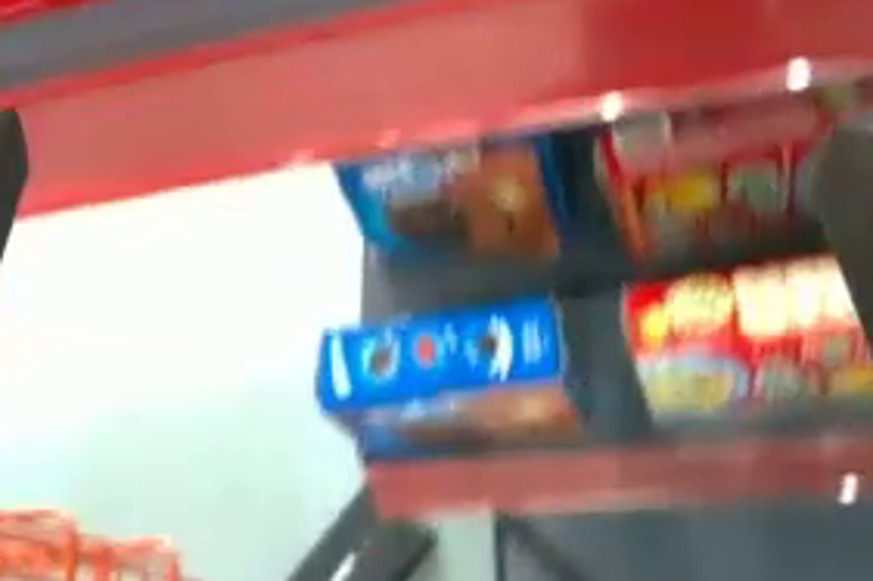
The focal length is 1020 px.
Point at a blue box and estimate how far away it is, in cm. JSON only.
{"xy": [439, 383], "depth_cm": 56.3}
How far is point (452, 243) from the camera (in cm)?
69.0
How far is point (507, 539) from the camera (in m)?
1.010
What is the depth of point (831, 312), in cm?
50.5
